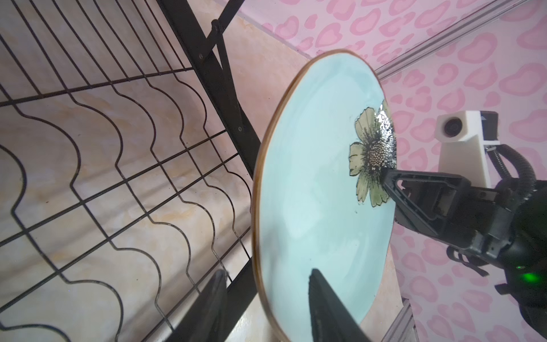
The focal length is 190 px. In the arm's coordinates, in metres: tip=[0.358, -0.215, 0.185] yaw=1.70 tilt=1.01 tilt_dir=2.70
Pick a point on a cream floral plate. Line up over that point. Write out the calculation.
Cream floral plate: at (323, 207)
Going straight down, the gripper lands at: (267, 278)
Gap right in the image: about 0.054 m
Gap up in the image: about 0.037 m
Image right, in the arm's axes = (cos(yaw), sin(yaw)) = (cos(1.70), sin(1.70)) = (-0.129, 0.992)
Image up, in the arm's axes = (-sin(yaw), cos(yaw)) = (-0.992, -0.129)
Move = gap right * image right + gap up * image up = 0.054 * (-0.129, 0.992) + 0.037 * (-0.992, -0.129) = (-0.044, 0.049) m
Target = tip + move = (0.358, -0.215) + (-0.044, 0.049) = (0.314, -0.166) m
Length of the move = sqrt((-0.044)^2 + 0.049^2) = 0.066 m
Lined up before the move (within 0.02 m)? 0.066 >= 0.02, so no
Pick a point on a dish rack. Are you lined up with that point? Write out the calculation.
Dish rack: at (126, 184)
Going straight down, the gripper lands at: (267, 278)
Gap right in the image: about -0.056 m
Gap up in the image: about 0.068 m
Image right, in the arm's axes = (cos(yaw), sin(yaw)) = (cos(1.70), sin(1.70)) = (-0.129, 0.992)
Image up, in the arm's axes = (-sin(yaw), cos(yaw)) = (-0.992, -0.129)
Move = gap right * image right + gap up * image up = -0.056 * (-0.129, 0.992) + 0.068 * (-0.992, -0.129) = (-0.060, -0.064) m
Target = tip + move = (0.358, -0.215) + (-0.060, -0.064) = (0.298, -0.279) m
Length of the move = sqrt((-0.060)^2 + (-0.064)^2) = 0.088 m
Lined up (within 0.02 m)? 0.088 >= 0.02, so no
